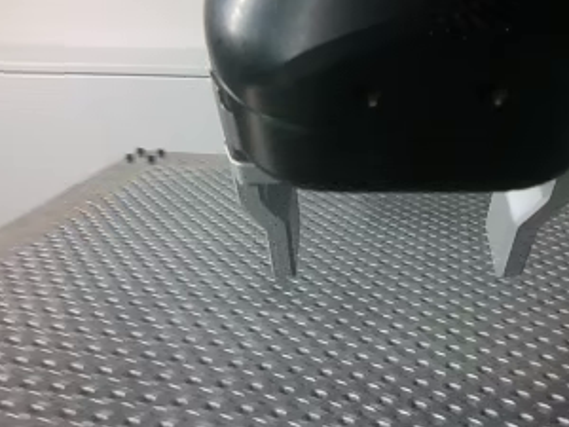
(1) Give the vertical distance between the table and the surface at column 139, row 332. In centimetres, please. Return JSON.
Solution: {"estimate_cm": 0.0}
